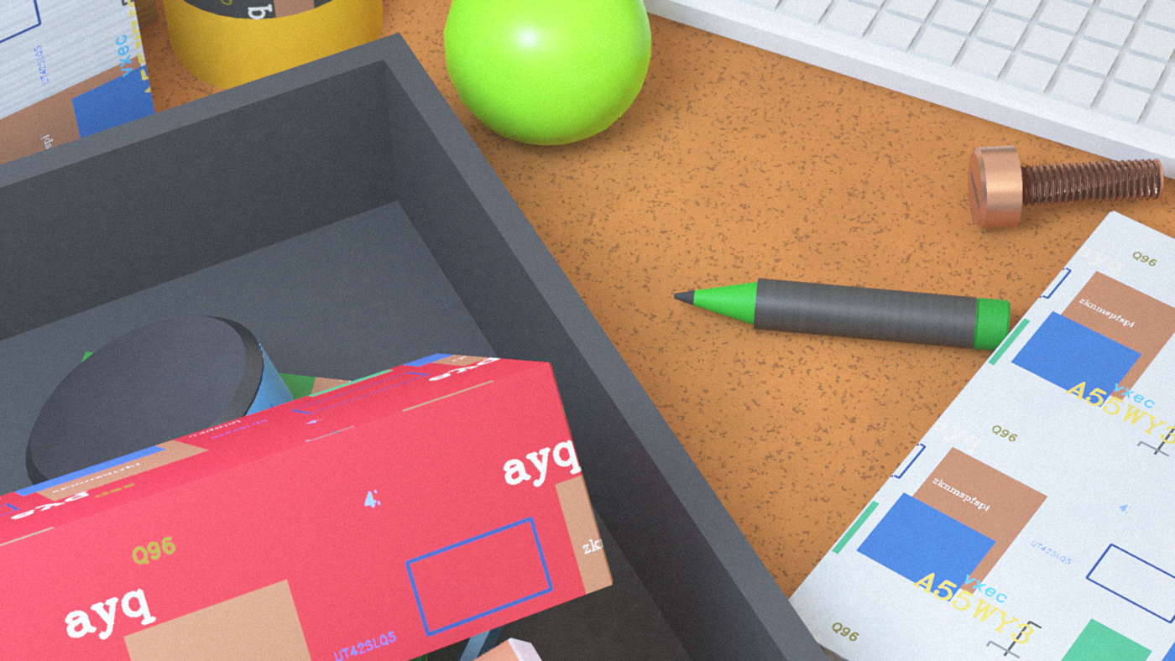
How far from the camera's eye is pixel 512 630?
820 mm

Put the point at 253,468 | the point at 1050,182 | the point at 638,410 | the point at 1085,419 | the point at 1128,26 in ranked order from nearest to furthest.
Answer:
the point at 253,468, the point at 638,410, the point at 1085,419, the point at 1050,182, the point at 1128,26

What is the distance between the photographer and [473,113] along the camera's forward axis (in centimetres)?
95.8

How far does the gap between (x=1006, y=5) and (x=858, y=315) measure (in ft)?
0.597

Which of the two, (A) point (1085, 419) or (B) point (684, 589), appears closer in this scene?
(B) point (684, 589)

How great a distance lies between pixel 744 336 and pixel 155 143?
0.728ft

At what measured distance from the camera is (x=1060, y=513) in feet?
2.723

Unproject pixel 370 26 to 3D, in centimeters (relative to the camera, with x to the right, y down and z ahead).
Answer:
(-8.8, -12.3, 100.9)

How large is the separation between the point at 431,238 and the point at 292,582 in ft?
0.925

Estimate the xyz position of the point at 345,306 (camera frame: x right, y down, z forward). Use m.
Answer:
(-0.089, -0.009, 0.918)

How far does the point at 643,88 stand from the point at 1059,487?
0.851 ft

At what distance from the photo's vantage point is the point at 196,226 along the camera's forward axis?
3.003 feet

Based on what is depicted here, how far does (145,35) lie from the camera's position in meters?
1.025

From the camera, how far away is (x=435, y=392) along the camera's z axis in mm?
694

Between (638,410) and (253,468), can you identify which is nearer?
(253,468)

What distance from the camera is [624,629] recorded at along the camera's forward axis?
0.820 meters

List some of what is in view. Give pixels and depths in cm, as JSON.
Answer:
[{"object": "marker", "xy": [860, 312], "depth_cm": 89.5}]

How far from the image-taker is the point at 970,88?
978 mm
